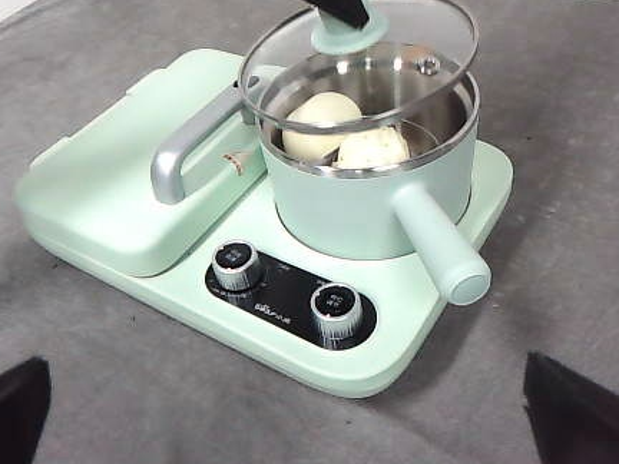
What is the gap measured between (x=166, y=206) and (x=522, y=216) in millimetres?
295

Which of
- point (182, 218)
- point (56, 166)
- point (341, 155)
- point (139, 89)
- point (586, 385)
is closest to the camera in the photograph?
point (586, 385)

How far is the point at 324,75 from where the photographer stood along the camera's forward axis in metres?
0.441

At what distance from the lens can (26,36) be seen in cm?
92.0

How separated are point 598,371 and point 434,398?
0.110 meters

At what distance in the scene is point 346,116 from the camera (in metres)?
0.432

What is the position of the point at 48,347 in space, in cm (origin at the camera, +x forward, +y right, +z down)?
(51.4, -21.0, 9.3)

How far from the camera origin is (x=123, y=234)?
0.469 m

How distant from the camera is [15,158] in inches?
27.84

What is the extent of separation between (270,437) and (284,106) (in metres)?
0.227

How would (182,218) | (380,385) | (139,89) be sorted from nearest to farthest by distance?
(380,385)
(182,218)
(139,89)

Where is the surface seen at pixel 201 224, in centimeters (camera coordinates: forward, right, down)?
(49.4, -8.3, -0.6)

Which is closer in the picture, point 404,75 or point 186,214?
point 404,75

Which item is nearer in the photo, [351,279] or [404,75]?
[404,75]

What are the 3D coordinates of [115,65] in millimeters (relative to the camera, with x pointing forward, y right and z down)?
(829, -252, -217)

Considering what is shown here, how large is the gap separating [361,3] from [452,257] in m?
0.172

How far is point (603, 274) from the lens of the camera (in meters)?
0.500

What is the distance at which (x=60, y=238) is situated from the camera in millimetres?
508

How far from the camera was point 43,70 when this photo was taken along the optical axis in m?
0.840

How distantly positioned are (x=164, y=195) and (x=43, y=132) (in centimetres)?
33.8

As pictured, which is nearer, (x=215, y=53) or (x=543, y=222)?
(x=543, y=222)

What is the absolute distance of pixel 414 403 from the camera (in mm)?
443

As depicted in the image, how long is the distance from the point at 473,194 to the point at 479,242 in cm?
3.9
